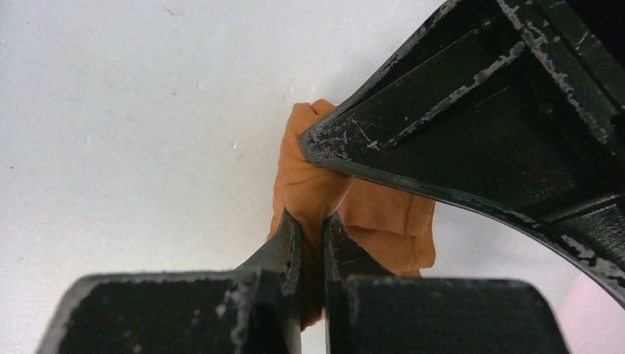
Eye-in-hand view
[request] Which is farther out, the point at (23, 114) or the point at (117, 303)?
[reply] Probably the point at (23, 114).
[request] Which one is farther, camera-wise: the point at (517, 86) or the point at (31, 189)?
[reply] Looks like the point at (31, 189).
[request] Estimate the distance that separates the point at (23, 114) and the point at (147, 21).
[reply] About 59 mm.
[request] Say the depth of the point at (597, 53).
[reply] Looks like 66 mm.
[request] What's the range from the camera to the point at (147, 21)?
[reply] That's 130 mm.
[request] What's the depth to the point at (296, 209)?
[reply] It's about 123 mm away.
[request] Judging from the image, how far is the point at (597, 53) from the point at (31, 189)?
[reply] About 185 mm.
